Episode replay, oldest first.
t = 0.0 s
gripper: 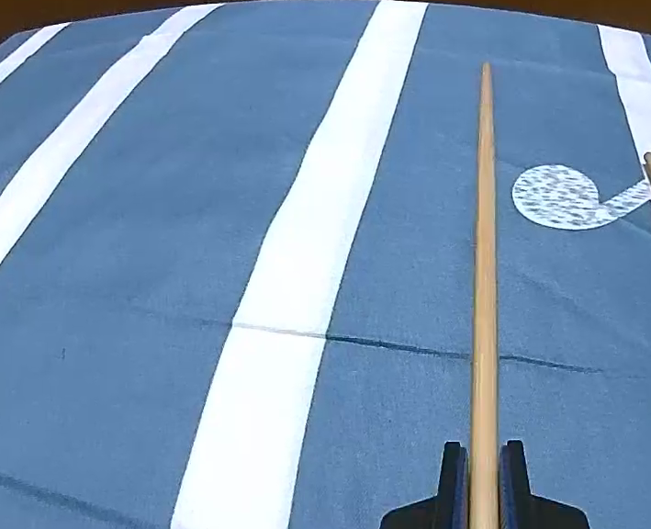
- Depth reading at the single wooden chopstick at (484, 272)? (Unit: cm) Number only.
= 15.9
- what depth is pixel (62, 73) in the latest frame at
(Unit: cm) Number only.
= 30.5
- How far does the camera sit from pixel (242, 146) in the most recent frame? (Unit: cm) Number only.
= 22.6
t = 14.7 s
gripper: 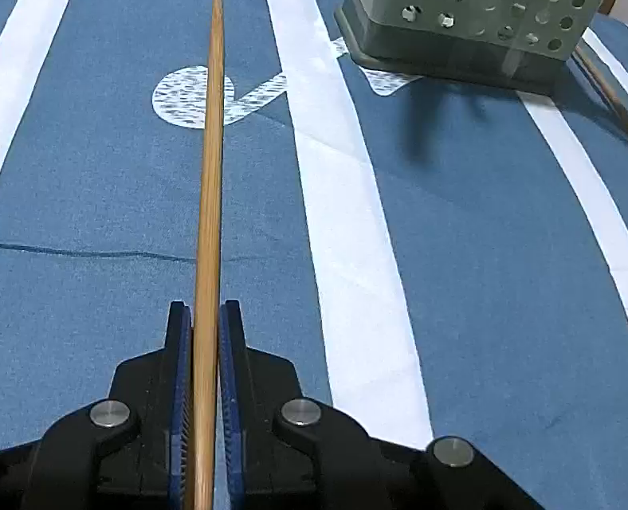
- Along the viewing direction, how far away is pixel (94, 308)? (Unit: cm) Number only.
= 12.7
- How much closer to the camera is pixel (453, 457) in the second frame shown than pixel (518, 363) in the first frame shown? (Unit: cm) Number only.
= 6.8
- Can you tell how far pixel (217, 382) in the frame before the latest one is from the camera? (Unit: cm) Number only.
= 15.0
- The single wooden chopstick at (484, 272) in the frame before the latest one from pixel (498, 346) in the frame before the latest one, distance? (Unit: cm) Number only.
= 2.3
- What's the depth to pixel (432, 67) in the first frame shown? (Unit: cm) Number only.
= 26.3
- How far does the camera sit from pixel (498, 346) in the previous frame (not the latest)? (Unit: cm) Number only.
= 14.9
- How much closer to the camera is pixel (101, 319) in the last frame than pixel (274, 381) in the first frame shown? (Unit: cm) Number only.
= 2.3
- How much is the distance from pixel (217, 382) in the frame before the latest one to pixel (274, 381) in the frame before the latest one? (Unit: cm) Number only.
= 1.6
